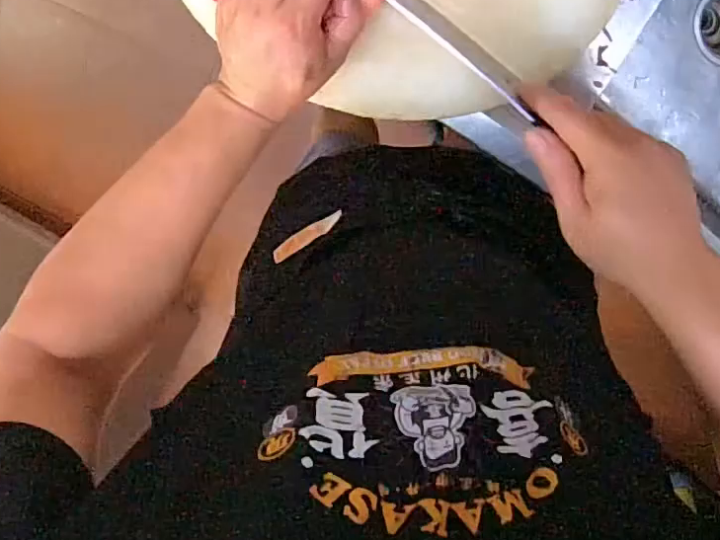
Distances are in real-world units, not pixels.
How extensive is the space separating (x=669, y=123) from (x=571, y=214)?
0.581 meters

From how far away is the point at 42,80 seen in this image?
131.7cm

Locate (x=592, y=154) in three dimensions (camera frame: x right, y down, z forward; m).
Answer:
(0.136, -0.065, 0.329)

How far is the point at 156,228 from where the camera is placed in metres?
0.365

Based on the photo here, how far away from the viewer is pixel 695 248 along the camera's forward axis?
310 mm

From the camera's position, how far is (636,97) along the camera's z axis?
780 millimetres

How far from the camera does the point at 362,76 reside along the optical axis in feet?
1.544

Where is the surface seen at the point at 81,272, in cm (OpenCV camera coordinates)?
(-16.6, 0.1, 33.8)

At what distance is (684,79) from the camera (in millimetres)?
752

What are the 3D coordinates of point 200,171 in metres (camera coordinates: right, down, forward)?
(-0.103, -0.065, 0.387)

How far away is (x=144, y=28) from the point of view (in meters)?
1.221

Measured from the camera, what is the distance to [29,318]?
0.321m

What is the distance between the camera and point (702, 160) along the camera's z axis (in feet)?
2.652
